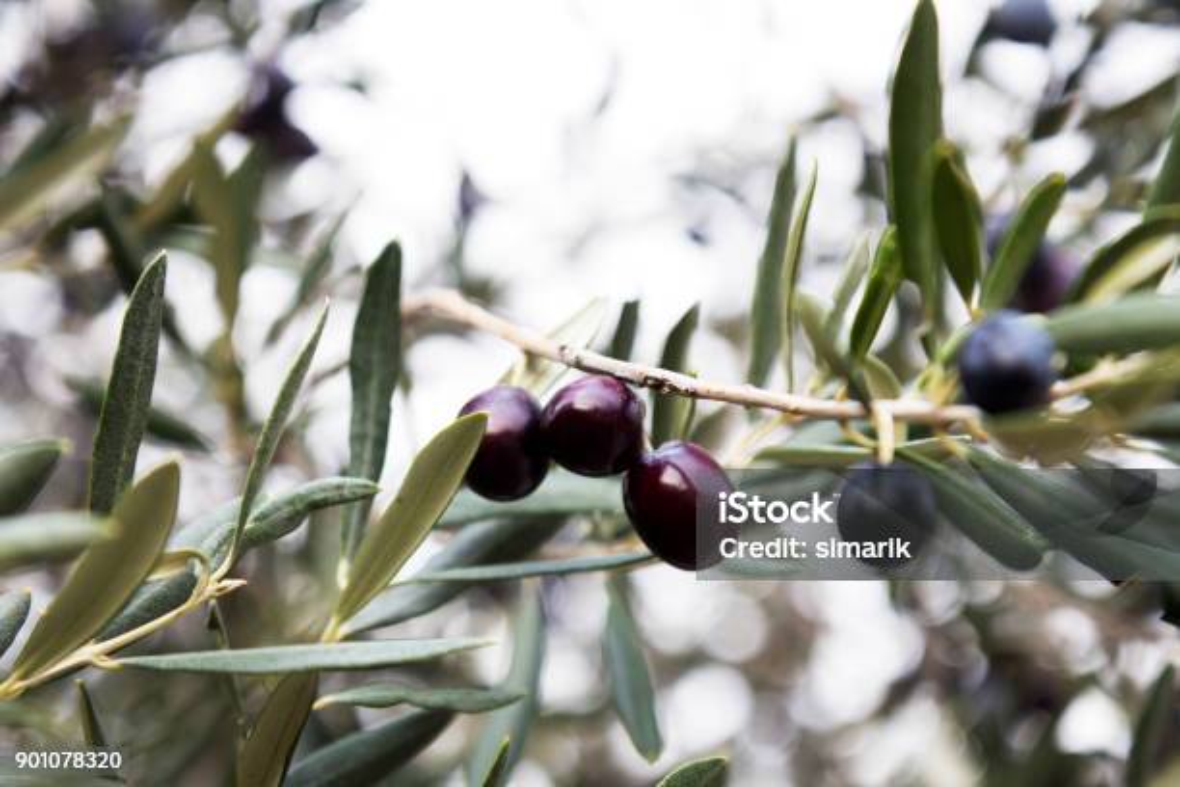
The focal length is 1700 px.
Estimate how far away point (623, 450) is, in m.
0.271
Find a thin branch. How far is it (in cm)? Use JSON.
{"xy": [662, 377], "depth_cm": 25.3}
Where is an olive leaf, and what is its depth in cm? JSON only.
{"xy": [303, 658], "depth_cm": 23.5}
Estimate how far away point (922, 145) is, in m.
0.271
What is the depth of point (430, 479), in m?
0.247
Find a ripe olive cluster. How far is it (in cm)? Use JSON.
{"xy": [598, 452], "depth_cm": 26.9}
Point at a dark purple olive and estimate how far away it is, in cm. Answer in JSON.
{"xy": [679, 504], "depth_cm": 26.1}
